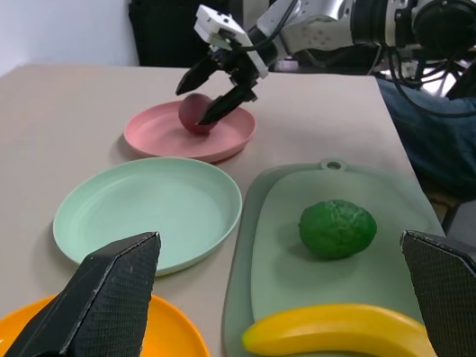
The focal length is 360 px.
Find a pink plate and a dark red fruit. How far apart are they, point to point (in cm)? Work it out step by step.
Pink plate: pixel (151, 136), depth ≈ 52.4 cm
Dark red fruit: pixel (197, 113), depth ≈ 49.7 cm
Gap in the image plane ≈ 7.7 cm
Depth gap = 52.4 - 49.7 = 2.7 cm
Total distance = √(gap in the image plane² + depth gap²) = √(7.7² + 2.7²) = 8.2 cm
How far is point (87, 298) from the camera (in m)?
0.064
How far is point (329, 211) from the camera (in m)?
0.314
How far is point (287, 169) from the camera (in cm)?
45.5
